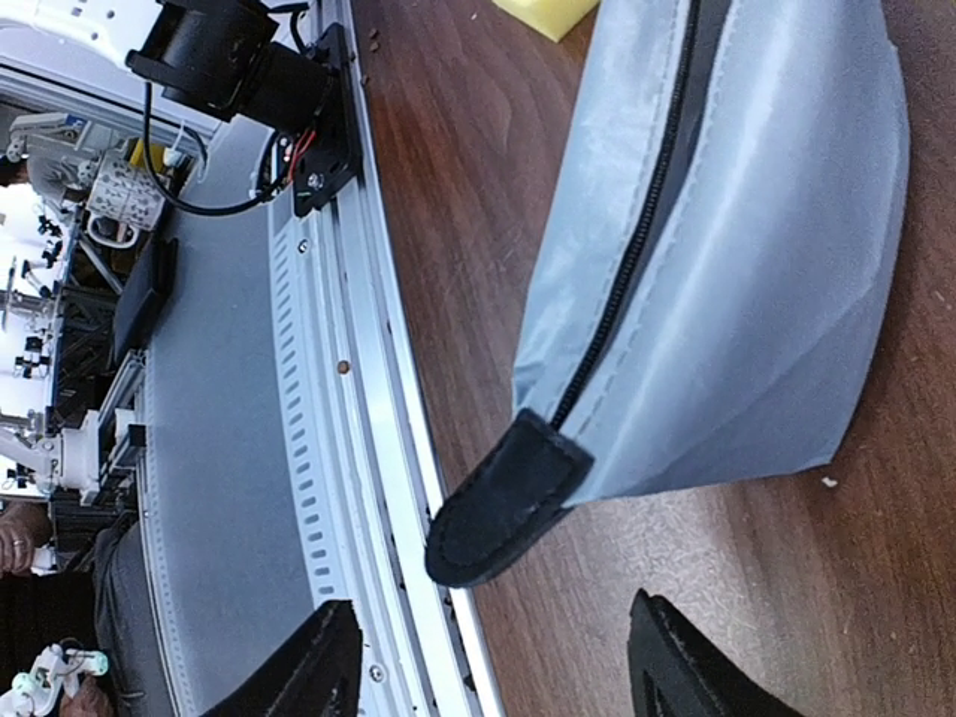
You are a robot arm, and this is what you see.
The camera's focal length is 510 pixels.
Prompt: Which side edge of the image is the soft grey pouch close to, right or left? Answer in JSON.
Response: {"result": "right"}

Prompt: After turning this image 90 degrees to the right, is the soft grey pouch in the bottom or top half? Answer in JSON.
Response: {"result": "bottom"}

